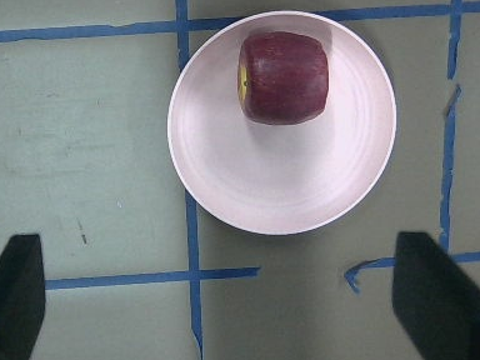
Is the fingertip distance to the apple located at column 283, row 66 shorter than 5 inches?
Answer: no
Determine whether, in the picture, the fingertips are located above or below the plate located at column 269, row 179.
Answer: below
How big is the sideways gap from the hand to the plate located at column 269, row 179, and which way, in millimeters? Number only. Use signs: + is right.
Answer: 66
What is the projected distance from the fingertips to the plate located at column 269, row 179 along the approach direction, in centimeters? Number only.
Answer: 36.4
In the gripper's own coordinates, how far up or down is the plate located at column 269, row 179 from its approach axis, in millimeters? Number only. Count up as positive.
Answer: -105
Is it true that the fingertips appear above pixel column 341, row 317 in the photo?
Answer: yes
